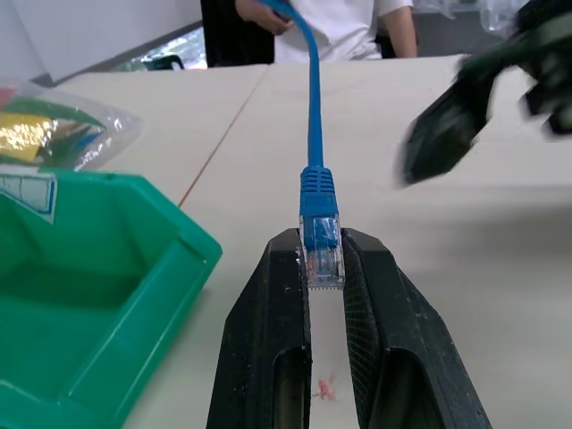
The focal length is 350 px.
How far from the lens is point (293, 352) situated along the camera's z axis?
0.058m

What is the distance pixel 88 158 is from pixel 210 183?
12.6 cm

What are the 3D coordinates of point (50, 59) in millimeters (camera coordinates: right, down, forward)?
(-435, -289, 642)

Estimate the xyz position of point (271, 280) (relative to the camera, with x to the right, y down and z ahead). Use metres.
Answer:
(-0.003, 0.013, 0.070)

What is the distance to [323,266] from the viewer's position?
0.089 meters

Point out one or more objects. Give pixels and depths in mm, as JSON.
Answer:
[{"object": "white shirt", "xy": [357, 27], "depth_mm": 919}]

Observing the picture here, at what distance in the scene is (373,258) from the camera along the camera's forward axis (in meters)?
0.077

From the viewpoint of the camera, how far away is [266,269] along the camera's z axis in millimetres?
74

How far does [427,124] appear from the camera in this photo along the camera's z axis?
153 mm

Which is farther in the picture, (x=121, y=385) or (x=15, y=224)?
(x=15, y=224)

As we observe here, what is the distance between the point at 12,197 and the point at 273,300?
217mm

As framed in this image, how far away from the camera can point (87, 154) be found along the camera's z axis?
1.097 feet

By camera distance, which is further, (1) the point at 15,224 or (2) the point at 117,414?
(1) the point at 15,224

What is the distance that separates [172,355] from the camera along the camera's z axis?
18.4 cm

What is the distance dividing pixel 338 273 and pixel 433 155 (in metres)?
0.089

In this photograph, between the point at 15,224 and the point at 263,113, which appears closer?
the point at 15,224

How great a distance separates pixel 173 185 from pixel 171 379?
0.189 m

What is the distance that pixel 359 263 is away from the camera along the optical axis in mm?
77
